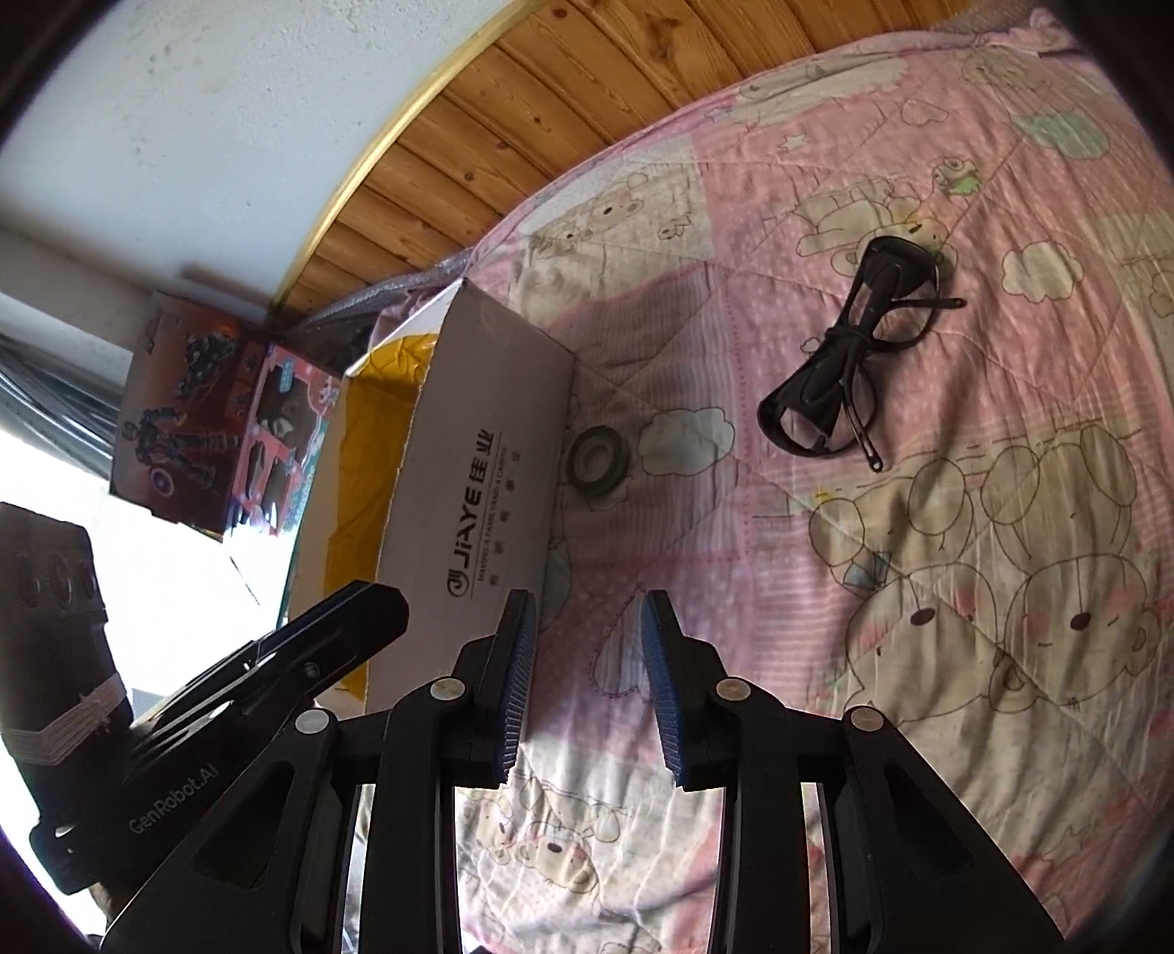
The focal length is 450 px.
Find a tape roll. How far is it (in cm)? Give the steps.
Location: (599, 459)
Opposite edges: (573, 486), (620, 436)
Apparent size = √((620 − 573)² + (486 − 436)²) = 69 px
Real size ≈ 4.8 cm
Distance = focal length × real size / apparent size = 450 × 4.8 / 69 = 31.3 cm
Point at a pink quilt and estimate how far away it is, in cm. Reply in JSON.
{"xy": [954, 514], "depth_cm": 15.5}
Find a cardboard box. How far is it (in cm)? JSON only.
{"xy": [478, 500], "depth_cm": 27.8}
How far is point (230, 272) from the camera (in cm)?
59.1
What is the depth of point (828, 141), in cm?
24.9
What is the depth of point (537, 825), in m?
0.248
